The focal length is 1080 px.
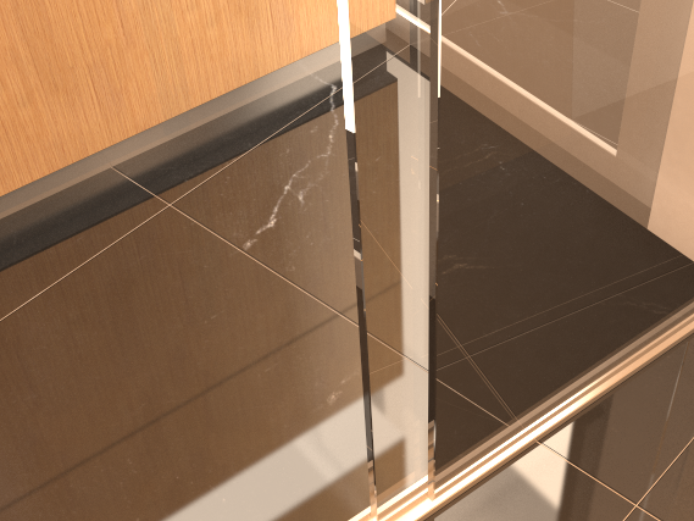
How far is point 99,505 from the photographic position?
2062 mm

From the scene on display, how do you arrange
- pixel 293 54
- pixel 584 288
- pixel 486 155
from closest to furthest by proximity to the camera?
pixel 486 155, pixel 584 288, pixel 293 54

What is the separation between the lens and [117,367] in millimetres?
2310

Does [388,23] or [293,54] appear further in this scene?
[293,54]

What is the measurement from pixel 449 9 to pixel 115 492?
1226 mm

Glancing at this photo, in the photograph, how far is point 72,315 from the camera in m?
2.43

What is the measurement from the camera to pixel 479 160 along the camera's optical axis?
150cm

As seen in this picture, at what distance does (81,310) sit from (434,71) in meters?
1.34

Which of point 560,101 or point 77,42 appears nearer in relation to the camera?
point 560,101

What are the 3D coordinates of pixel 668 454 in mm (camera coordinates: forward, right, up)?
(2076, 626, -377)

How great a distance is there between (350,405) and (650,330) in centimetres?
63

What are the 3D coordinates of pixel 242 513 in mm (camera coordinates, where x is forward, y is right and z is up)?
(2033, -199, -479)

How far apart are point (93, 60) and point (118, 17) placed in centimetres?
11

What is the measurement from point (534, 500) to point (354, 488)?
34 centimetres

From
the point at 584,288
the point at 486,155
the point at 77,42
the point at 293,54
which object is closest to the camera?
the point at 486,155

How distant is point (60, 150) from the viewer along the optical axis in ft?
8.55

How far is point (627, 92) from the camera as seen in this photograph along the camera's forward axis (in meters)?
1.63

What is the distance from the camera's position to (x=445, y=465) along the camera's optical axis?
1960 millimetres

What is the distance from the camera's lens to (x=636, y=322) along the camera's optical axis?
2.12 meters

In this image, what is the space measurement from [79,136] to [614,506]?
1.50 metres

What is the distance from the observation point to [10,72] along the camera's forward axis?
2415mm

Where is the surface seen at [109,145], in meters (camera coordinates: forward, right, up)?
(2.69, -0.58, 0.28)

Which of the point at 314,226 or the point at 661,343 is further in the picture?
the point at 314,226
